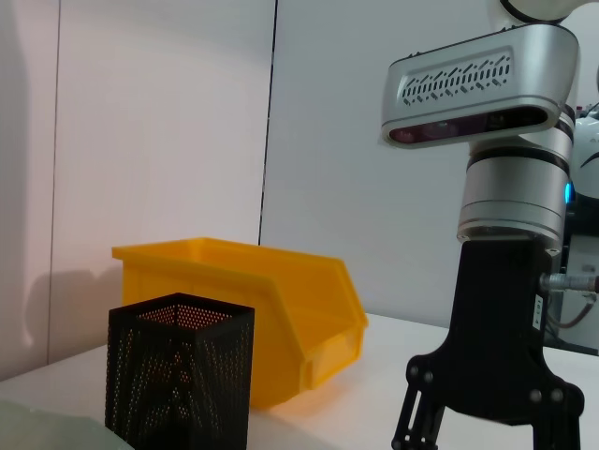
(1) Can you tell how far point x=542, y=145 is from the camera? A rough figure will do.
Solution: 30 centimeters
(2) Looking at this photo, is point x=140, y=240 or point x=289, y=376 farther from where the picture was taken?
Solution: point x=140, y=240
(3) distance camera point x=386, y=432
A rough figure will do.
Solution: 47 centimeters
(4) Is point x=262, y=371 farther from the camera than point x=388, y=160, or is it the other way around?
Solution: point x=388, y=160
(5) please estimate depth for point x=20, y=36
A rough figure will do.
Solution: 52 centimeters
